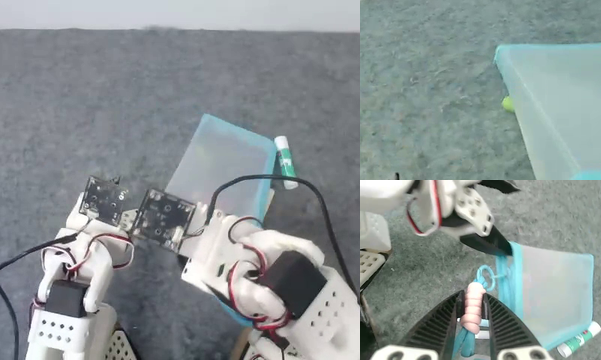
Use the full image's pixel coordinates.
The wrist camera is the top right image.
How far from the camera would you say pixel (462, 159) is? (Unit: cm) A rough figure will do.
24 centimeters
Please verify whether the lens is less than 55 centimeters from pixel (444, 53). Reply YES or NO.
YES
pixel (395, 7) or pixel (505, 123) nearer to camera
pixel (505, 123)
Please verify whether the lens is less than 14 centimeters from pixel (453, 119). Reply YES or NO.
NO
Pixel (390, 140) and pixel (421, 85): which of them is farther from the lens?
pixel (421, 85)
